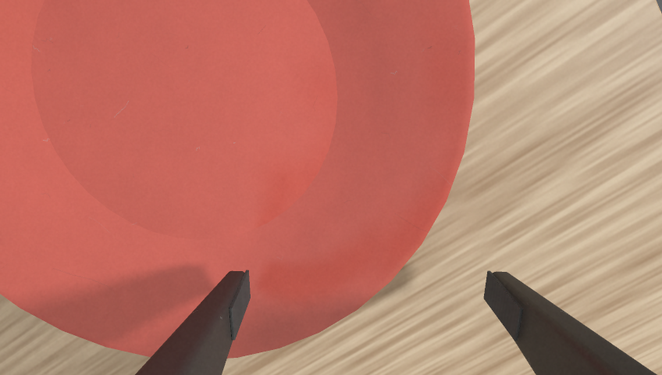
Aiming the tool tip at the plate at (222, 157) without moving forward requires 0.058 metres to the left and 0.045 metres up.
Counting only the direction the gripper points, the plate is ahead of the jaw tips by 0.021 metres.
